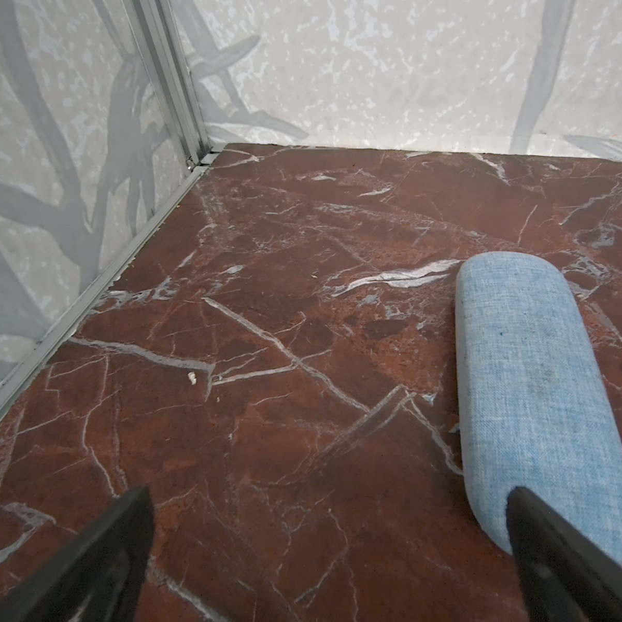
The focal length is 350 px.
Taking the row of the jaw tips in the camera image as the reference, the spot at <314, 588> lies below it.
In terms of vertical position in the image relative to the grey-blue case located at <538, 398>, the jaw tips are further down.
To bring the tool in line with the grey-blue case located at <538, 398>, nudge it right.
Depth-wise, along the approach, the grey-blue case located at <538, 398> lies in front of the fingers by 5 cm.
